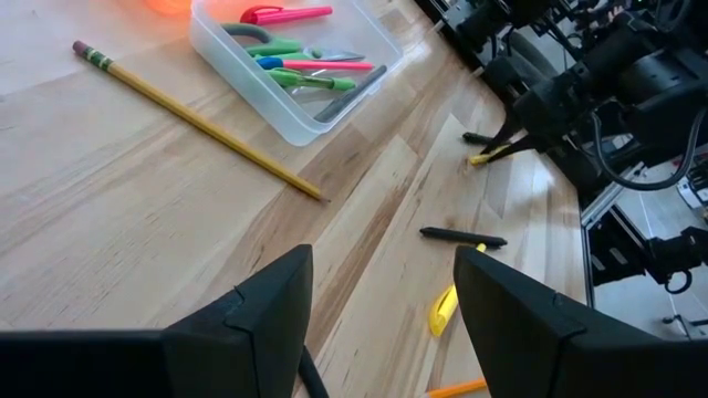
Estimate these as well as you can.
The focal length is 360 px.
(1) Which answer, right or left, is the true side of the gripper where the yellow pen at (x=444, y=309) sits in the camera view?
Solution: right
(2) After the wrist spins the camera half a turn around its viewing axis, where would the yellow pen at (x=444, y=309) be relative to the green pen at (x=289, y=77): right or left?
Solution: left
